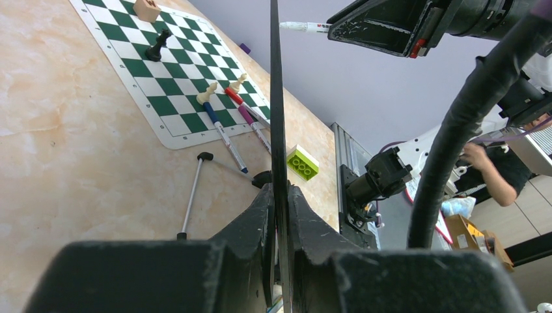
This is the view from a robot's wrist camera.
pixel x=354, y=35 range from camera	285 mm
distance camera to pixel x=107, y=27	436 mm
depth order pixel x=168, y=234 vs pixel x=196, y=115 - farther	pixel x=196, y=115
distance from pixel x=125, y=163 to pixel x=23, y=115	103 mm
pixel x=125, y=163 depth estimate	324 mm
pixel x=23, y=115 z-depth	278 mm
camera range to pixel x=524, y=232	3011 mm
